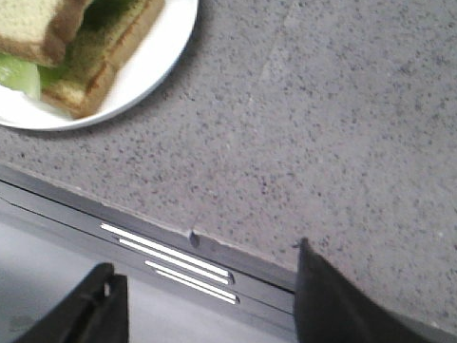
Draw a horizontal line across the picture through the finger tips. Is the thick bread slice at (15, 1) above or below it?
above
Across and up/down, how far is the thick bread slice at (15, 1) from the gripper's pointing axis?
left by 0.107m, up by 0.064m
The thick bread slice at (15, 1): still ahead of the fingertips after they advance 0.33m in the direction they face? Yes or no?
no
